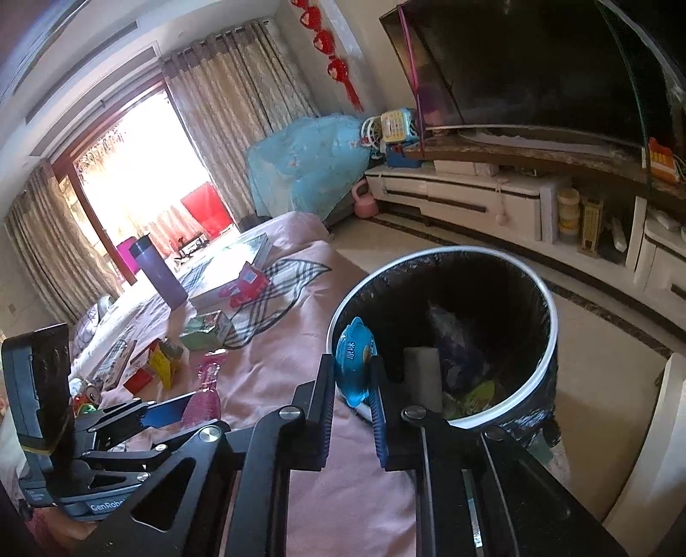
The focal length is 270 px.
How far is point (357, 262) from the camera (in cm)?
133.5
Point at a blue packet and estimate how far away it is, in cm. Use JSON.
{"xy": [353, 357], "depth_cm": 10.8}
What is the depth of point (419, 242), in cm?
126.1
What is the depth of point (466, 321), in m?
0.272
